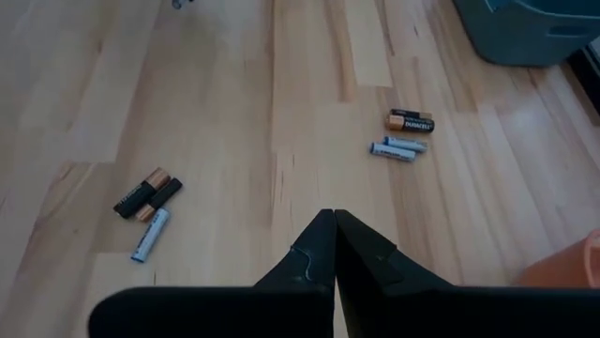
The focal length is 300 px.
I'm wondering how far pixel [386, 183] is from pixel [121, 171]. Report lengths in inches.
9.4
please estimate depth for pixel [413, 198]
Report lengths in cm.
28.2
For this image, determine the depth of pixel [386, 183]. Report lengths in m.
0.286
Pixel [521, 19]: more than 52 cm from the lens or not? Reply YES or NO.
NO
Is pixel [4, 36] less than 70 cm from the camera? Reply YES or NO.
YES
